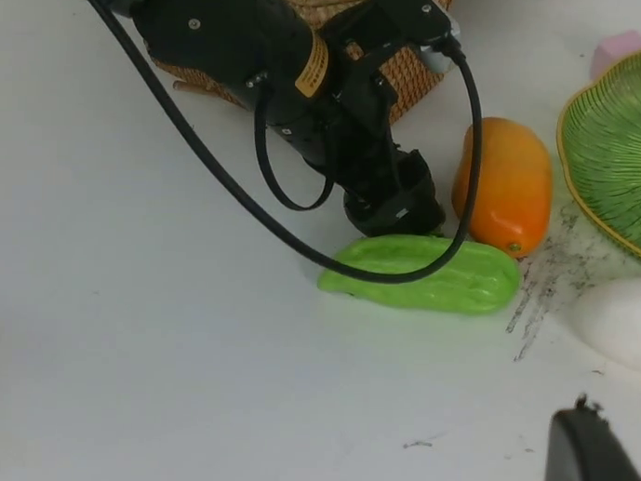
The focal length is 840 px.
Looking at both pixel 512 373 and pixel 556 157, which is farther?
pixel 556 157

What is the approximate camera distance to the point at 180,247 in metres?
0.619

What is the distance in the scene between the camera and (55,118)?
735 mm

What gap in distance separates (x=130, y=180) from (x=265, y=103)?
0.248 metres

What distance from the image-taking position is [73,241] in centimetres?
63.3

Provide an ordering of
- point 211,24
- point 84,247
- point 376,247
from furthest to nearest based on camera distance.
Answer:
point 84,247 > point 376,247 > point 211,24

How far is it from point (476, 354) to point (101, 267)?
10.83 inches

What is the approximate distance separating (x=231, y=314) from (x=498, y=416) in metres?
0.189

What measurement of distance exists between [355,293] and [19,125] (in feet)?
1.182

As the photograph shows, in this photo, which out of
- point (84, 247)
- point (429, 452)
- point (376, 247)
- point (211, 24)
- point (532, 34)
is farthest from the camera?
point (532, 34)

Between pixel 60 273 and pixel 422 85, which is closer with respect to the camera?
pixel 60 273

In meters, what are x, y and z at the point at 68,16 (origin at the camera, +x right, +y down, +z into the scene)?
(-0.250, -0.222, 0.841)

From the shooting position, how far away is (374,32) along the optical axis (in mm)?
504

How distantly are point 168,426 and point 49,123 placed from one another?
332mm

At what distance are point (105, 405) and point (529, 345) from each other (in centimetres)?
27.4

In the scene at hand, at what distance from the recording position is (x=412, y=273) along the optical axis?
0.534 meters

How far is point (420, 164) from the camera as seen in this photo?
528 mm

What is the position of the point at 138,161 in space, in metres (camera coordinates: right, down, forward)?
(-0.149, -0.065, 0.687)

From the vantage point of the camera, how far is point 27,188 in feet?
2.225

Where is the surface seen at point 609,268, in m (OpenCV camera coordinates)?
(0.195, 0.019, 0.577)

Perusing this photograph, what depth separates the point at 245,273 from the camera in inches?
23.56

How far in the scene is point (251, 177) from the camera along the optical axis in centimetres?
66.3

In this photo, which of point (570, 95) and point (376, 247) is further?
point (570, 95)
